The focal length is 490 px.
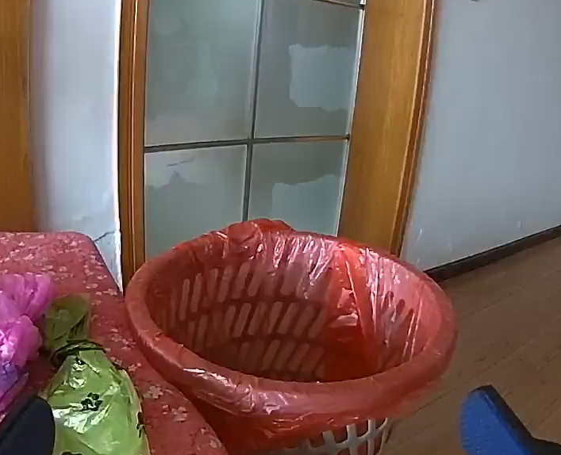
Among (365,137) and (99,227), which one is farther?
(365,137)

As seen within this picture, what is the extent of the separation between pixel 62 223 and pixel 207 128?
24.46 inches

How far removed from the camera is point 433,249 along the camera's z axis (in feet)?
6.391

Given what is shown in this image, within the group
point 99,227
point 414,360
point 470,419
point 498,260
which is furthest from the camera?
point 498,260

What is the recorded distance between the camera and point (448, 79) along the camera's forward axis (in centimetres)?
164.8

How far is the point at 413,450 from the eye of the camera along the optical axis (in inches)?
44.88

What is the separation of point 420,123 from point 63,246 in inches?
54.14

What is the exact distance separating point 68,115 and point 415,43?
3.651 feet

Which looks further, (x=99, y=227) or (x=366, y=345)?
(x=99, y=227)

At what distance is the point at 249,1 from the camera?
143.4cm

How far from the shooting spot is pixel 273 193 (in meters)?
1.750

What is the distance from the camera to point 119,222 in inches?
43.94

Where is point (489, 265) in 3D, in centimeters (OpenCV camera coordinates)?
(104.4, 17.6, 228.2)

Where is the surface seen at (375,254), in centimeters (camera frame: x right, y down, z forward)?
(10.1, 2.8, 51.3)

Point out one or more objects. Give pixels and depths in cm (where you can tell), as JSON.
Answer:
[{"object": "green bag", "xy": [90, 414], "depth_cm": 25.8}, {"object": "red liner", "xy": [300, 341], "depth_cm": 56.7}, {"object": "frosted glass door", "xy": [251, 40]}]

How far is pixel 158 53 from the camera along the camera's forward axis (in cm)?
133.0

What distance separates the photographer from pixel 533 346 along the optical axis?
163.9 cm

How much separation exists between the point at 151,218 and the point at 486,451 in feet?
4.883
